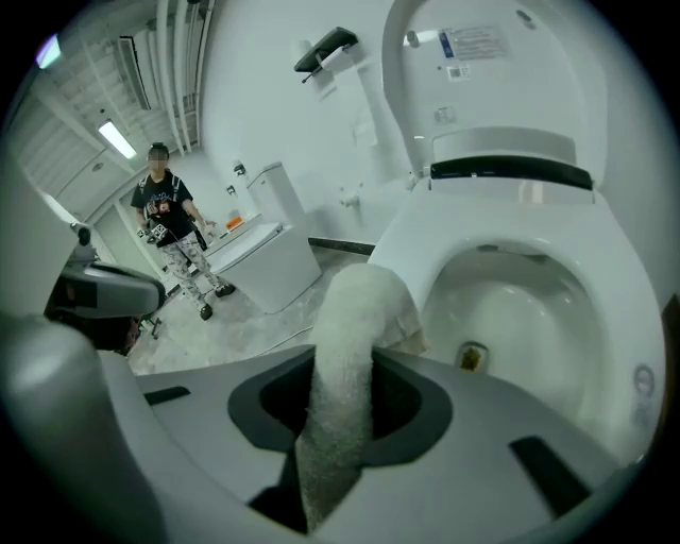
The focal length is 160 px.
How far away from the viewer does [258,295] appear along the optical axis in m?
0.821

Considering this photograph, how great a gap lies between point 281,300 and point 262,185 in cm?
63.8

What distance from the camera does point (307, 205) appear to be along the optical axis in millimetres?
1175

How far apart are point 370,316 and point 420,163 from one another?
37.0cm

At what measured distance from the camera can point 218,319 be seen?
43.78 inches

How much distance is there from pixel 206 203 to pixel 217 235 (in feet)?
8.154

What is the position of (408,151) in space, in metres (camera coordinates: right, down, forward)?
(0.142, -0.248, 0.278)

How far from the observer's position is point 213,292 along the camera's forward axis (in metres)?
1.561

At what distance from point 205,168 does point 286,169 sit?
2933mm

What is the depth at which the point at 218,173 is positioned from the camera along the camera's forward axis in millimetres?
2466

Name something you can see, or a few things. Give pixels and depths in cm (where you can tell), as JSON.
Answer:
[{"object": "person", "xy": [171, 217]}, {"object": "bowl", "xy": [522, 320]}, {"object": "cloth", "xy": [352, 320], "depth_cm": 9.0}]

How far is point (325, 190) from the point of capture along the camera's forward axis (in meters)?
0.938

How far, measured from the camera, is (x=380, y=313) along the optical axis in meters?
0.092

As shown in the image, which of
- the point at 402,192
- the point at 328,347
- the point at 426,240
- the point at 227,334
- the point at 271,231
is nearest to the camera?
the point at 328,347

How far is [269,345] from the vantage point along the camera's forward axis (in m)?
0.743

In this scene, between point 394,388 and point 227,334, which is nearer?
point 394,388

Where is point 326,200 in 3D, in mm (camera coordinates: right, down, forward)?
(-90, -447, 988)
